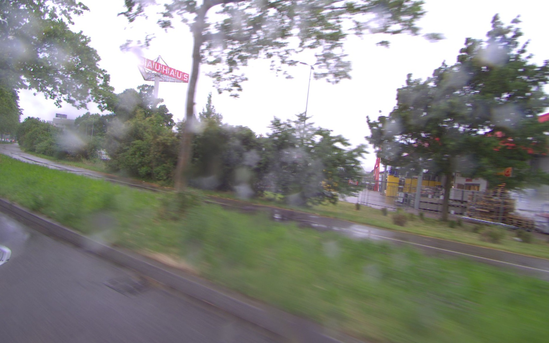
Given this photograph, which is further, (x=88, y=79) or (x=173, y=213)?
(x=88, y=79)

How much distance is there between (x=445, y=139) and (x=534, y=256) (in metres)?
6.54

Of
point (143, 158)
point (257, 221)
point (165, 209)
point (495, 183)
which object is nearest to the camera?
point (165, 209)

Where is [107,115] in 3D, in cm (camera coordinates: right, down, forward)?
(-1784, -647, 2988)

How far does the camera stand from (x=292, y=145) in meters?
12.4

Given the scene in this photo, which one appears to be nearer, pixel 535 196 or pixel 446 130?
pixel 446 130

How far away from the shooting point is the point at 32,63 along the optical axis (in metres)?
13.0

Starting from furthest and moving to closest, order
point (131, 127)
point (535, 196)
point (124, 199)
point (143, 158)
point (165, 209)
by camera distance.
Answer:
point (535, 196)
point (131, 127)
point (143, 158)
point (124, 199)
point (165, 209)

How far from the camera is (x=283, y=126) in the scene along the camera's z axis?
494 inches

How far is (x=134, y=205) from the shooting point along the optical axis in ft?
23.0

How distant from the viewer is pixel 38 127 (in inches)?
1545

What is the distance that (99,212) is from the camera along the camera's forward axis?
611cm

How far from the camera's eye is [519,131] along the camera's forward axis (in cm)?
1288

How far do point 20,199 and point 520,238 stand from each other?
19.6 m

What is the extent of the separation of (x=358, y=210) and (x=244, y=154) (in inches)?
335

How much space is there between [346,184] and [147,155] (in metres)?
12.6

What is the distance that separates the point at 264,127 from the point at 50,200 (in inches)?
320

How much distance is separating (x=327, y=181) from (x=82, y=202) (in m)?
9.90

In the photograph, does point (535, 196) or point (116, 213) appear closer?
point (116, 213)

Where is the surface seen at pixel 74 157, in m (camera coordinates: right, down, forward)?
(-19.67, -2.04, 27.58)

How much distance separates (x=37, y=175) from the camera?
10.5 metres

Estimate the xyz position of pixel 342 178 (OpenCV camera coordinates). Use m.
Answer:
(3.15, -0.04, 13.36)

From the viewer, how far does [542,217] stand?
17.8 meters
